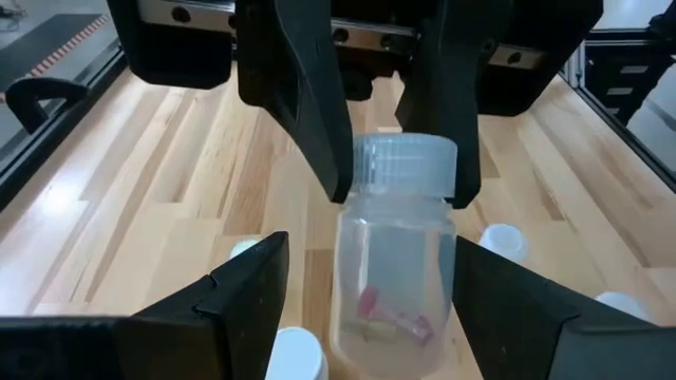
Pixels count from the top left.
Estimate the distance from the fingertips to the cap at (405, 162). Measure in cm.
Roughly 3.5 cm
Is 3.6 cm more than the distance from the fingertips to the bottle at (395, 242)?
Yes
